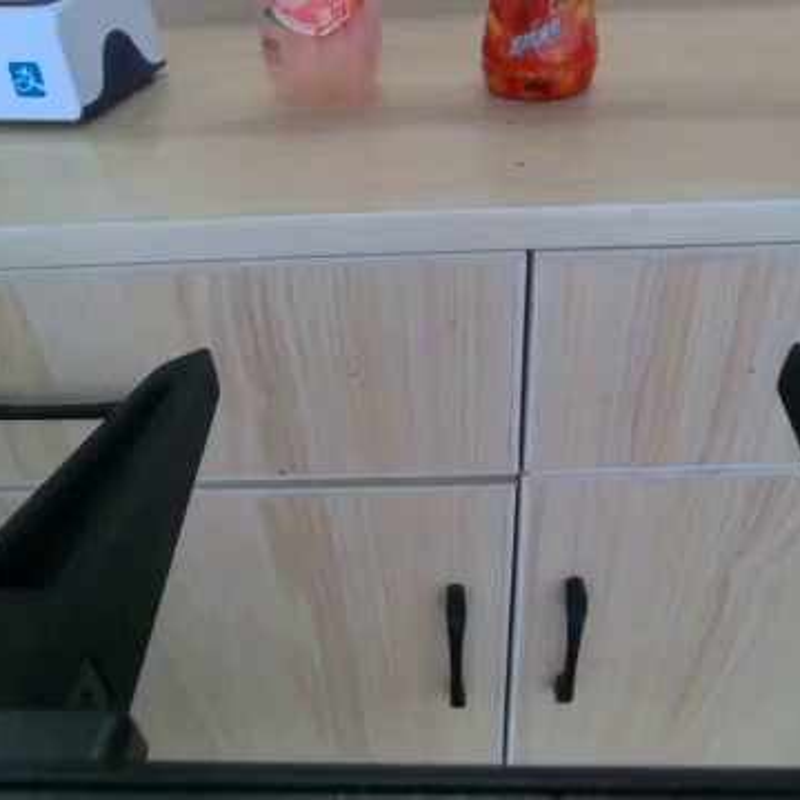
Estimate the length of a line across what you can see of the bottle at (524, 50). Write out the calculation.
Actual span ≈ 5.9 cm
Edges: (485, 50), (596, 50)
Span in pixels = 596 − 485 = 111 px
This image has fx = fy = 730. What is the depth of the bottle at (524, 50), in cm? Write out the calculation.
Depth = focal length × actual span ÷ span in pixels = 730 × 5.9 ÷ 111 = 38.8 cm
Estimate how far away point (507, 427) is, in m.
0.366
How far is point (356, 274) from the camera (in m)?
0.307
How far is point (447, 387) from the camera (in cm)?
34.8
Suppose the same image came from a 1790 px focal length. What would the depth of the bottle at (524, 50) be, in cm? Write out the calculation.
Depth = focal length × actual span ÷ span in pixels = 1790 × 5.9 ÷ 111 = 95.1 cm
